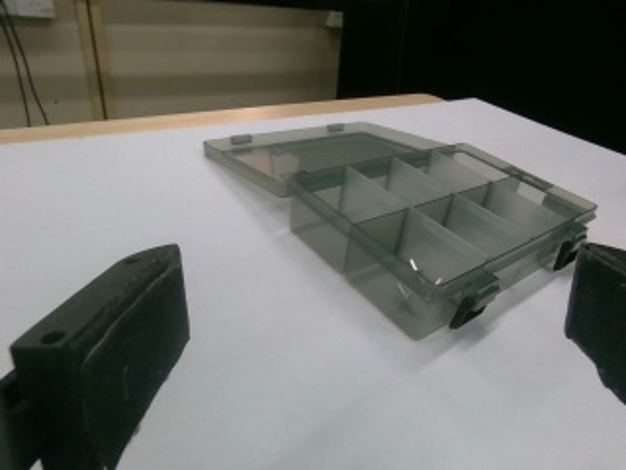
**Estimate depth: pixel [589, 451]. Give it in centimetres.**
18.4 cm.

**When you look at this photo, can you tell me which of the two, pixel [180, 369] or the box at pixel [429, 210], is positioned farther away from the camera that took it?**
The box at pixel [429, 210].

**Is it the case that pixel [347, 331] is closer to the camera than pixel [165, 102]?**
Yep.

**How far is pixel [578, 198] from where the picture was taken in centimetres?**
31.7 cm.

**Under 25 cm from the camera, pixel [458, 185]?**
Nope.

**What's the z-distance of pixel [603, 343] from the camera in centimetres?**
8.0 cm.

